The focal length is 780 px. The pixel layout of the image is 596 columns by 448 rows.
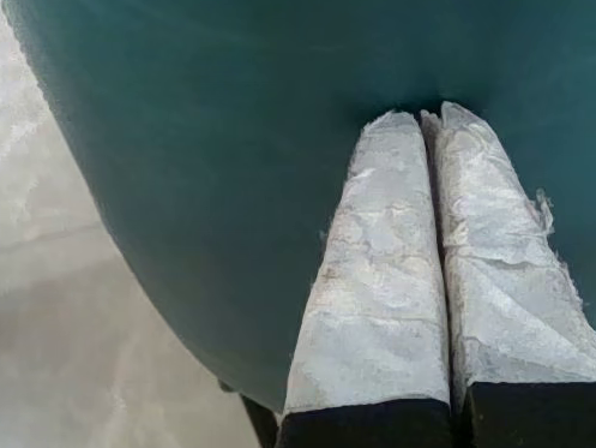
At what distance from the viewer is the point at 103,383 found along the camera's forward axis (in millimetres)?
975

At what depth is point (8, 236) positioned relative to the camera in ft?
3.763

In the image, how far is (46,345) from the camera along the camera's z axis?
3.351ft

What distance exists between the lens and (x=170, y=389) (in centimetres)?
95.9

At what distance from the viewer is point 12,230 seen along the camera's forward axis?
115.3cm

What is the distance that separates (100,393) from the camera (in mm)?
966
